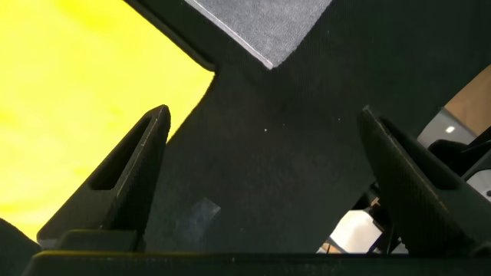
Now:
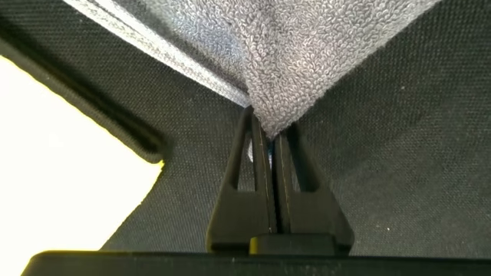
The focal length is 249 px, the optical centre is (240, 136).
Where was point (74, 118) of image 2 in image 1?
[169, 53]
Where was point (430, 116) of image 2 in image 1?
[339, 45]
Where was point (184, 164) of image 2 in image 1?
[225, 77]
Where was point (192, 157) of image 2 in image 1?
[230, 72]
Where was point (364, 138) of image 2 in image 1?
[312, 58]
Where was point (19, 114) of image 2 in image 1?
[140, 53]
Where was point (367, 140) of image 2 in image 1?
[314, 59]
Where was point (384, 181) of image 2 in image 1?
[326, 81]
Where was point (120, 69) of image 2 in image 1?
[198, 27]
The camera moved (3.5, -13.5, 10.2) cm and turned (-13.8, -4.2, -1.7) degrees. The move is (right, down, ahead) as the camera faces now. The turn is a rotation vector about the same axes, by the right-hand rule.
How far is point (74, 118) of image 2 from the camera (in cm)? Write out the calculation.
In image 1: (169, 53)
Lens distortion: small
Without the rotation = (169, 53) rotated by (13.8, 4.2, 1.7) degrees = (185, -21)
Parallax in y = -21 - 118 = -139 px
Pixels from centre = -21 - 136 = -157 px
Depth = (focal length × move down - pixels from centre × move ahead) / parallax = (249 × (-13.5) - (-157) × 10.2) / (-139) = (-3361.5 - (-1601.4)) / (-139) = -1760.1 / (-139) = 12.7 cm
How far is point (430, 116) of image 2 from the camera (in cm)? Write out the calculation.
In image 1: (339, 45)
Lens distortion: small
Without the rotation = (339, 45) rotated by (13.8, 4.2, 1.7) degrees = (380, -32)
Parallax in y = -32 - 116 = -148 px
Pixels from centre = -32 - 136 = -168 px
Depth = (focal length × move down - pixels from centre × move ahead) / parallax = (249 × (-13.5) - (-168) × 10.2) / (-148) = (-3361.5 - (-1713.6)) / (-148) = -1647.9 / (-148) = 11.1 cm
